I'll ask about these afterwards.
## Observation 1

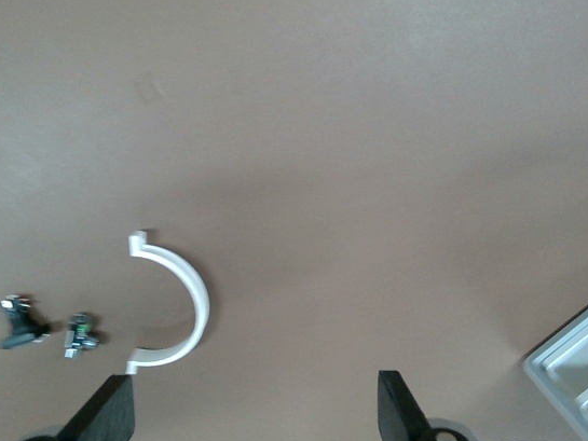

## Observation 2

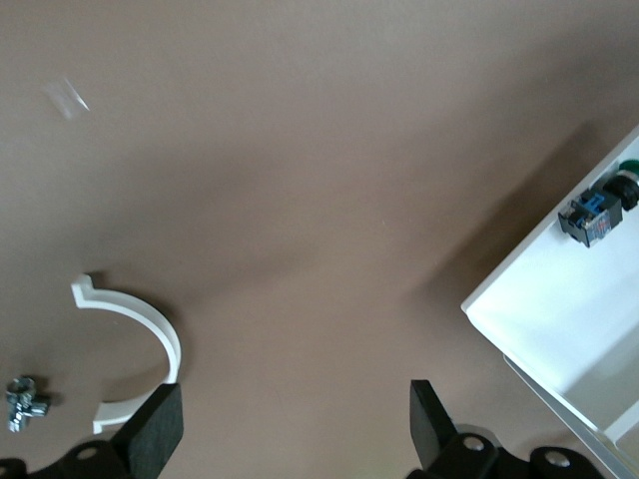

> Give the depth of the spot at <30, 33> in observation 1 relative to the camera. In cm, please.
44.0
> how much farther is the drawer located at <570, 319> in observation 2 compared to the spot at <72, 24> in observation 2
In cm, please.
11.7
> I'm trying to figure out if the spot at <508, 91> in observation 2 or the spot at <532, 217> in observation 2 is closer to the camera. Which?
spot at <508, 91> in observation 2
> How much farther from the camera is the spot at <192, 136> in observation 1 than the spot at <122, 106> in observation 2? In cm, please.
13.2
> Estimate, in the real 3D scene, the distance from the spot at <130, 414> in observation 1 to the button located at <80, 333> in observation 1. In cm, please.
44.1
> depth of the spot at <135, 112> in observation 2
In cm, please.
33.9
